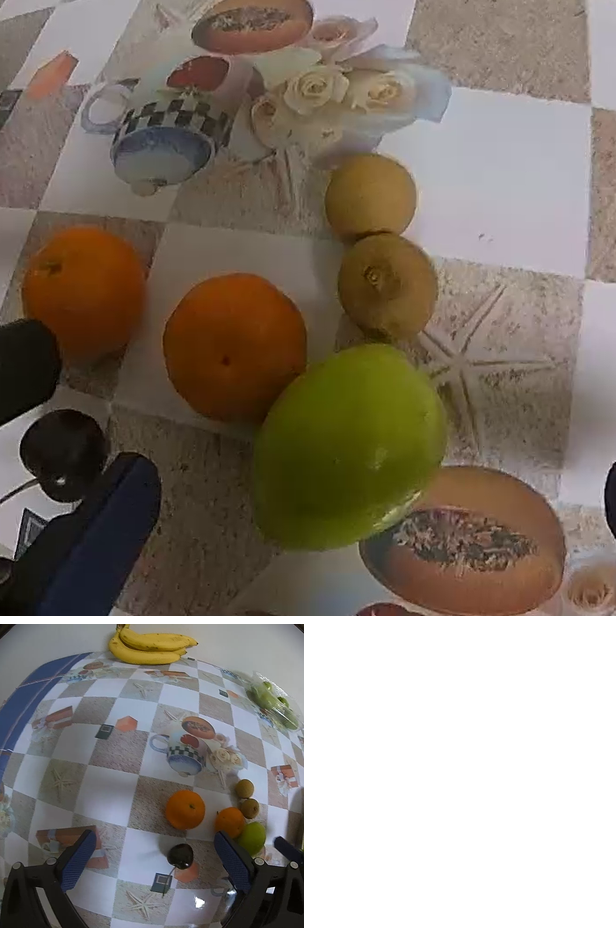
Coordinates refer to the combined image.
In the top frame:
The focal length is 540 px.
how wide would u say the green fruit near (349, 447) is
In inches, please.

Approx. 1.4 inches

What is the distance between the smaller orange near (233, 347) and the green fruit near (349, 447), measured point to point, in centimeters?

Approx. 3.7 centimeters

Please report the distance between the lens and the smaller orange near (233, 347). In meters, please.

Approx. 0.122 meters

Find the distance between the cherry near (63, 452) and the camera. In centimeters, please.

Approx. 13.0 centimeters

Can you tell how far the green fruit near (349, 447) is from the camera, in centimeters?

Approx. 10.7 centimeters

